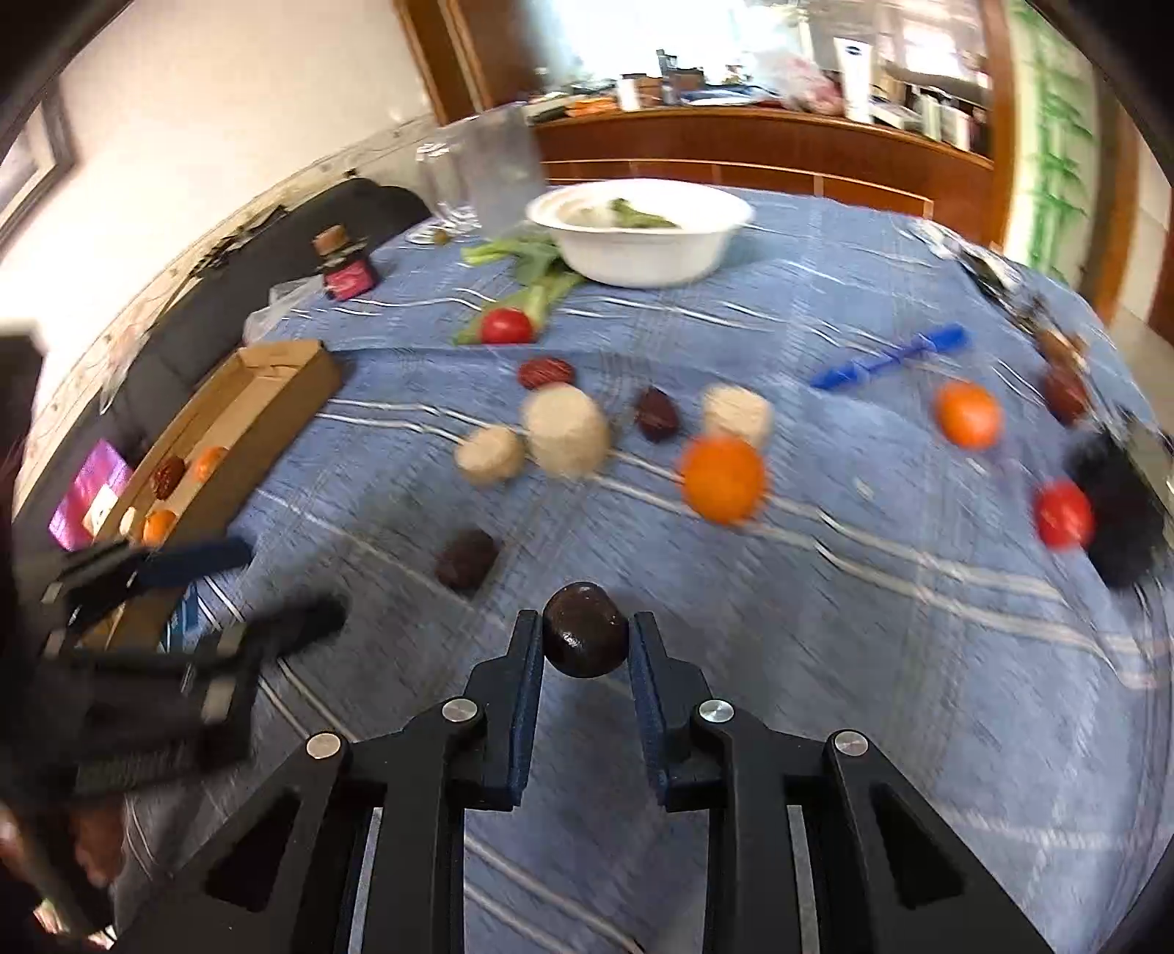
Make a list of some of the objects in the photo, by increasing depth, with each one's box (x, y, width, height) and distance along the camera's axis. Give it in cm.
- orange fruit: [679, 434, 89, 91], 14.7 cm
- beige round ball: [522, 384, 88, 95], 16.9 cm
- blue marker: [810, 324, 159, 66], 18.7 cm
- orange fruit: [193, 446, 34, 38], 24.5 cm
- red cherry tomato: [481, 308, 52, 37], 24.6 cm
- white plastic bowl: [527, 179, 227, 109], 26.6 cm
- green leafy vegetable: [609, 198, 71, 31], 28.9 cm
- green leafy vegetable: [453, 235, 130, 110], 30.3 cm
- clear plastic pitcher: [417, 103, 130, 135], 31.7 cm
- cardboard box: [85, 341, 256, 306], 33.0 cm
- small dark glass bottle: [313, 225, 66, 76], 39.9 cm

